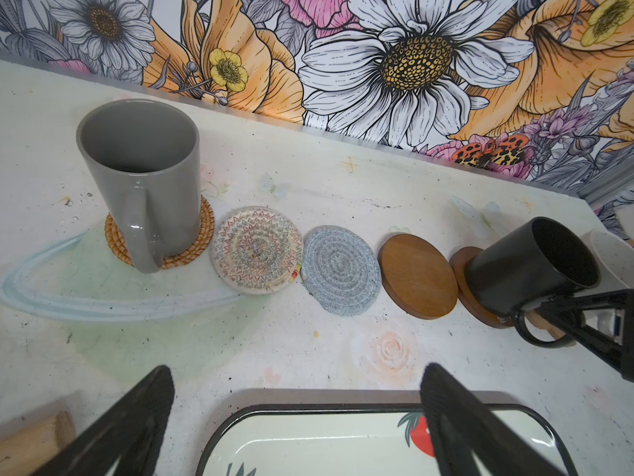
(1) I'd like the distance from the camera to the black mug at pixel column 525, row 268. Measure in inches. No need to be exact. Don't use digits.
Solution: Twelve inches
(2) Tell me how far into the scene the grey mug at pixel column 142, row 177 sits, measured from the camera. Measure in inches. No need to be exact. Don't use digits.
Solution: Seven inches
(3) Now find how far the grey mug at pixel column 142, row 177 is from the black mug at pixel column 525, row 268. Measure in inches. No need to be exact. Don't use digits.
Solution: Fifteen inches
